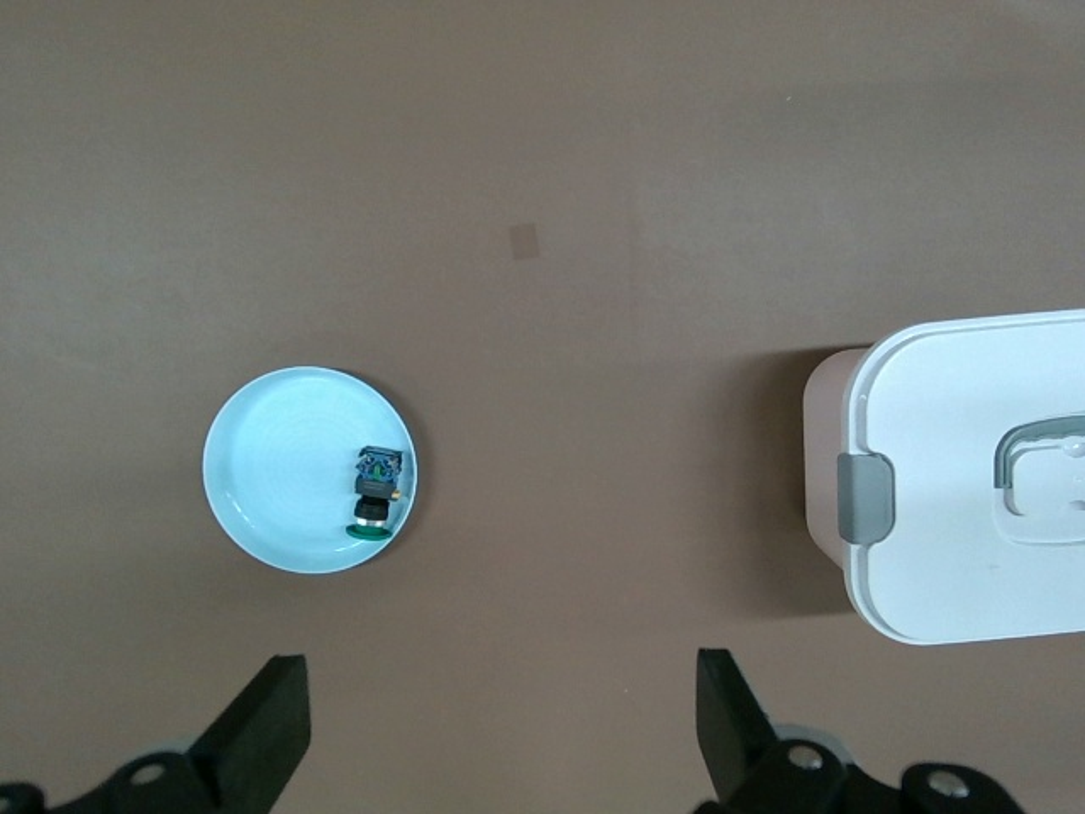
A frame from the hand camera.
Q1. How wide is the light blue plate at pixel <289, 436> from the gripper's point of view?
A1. approx. 18.4 centimetres

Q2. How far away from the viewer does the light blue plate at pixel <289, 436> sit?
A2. approx. 58.4 centimetres

